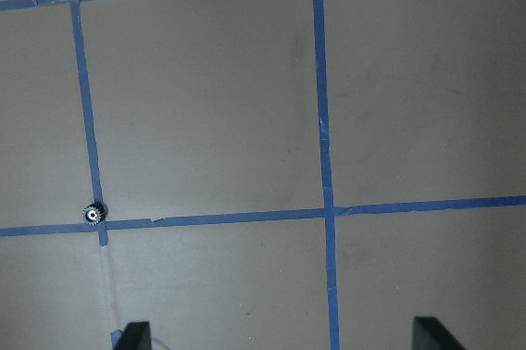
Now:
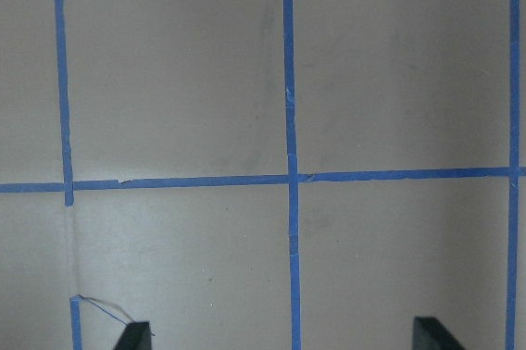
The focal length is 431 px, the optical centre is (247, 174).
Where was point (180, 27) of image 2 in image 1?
[205, 60]
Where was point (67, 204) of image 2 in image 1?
[101, 243]
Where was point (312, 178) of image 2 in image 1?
[349, 211]
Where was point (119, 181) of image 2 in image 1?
[152, 220]
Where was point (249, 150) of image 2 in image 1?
[283, 185]
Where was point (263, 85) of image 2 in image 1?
[295, 117]
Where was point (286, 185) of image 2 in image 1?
[322, 219]
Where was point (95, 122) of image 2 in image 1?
[124, 162]
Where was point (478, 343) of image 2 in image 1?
out of view
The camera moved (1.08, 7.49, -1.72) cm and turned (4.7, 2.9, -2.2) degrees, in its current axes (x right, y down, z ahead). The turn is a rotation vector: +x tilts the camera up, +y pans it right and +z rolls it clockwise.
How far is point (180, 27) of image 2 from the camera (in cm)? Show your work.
In image 1: (205, 60)
Lens distortion: small
Corrected for the turn = (205, 60) rotated by (-4.7, -2.9, 2.2) degrees = (188, 95)
Parallax in y = 95 − 27 = 68 px
Pixels from centre = 95 − 174 = -79 px
Depth = (focal length × move down − pixels from centre × move ahead) ÷ parallax = (431 × 7.49 − (-79) × (-1.72)) ÷ 68 = (3228.19 − 135.88) ÷ 68 = 3092.31 ÷ 68 = 45.5 cm
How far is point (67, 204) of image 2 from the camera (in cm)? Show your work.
In image 1: (101, 243)
Lens distortion: small
Corrected for the turn = (101, 243) rotated by (-4.7, -2.9, 2.2) degrees = (70, 275)
Parallax in y = 275 − 204 = 71 px
Pixels from centre = 275 − 174 = 101 px
Depth = (focal length × move down − pixels from centre × move ahead) ÷ parallax = (431 × 7.49 − 101 × (-1.72)) ÷ 71 = (3228.19 − (-173.72)) ÷ 71 = 3401.91 ÷ 71 = 47.9 cm
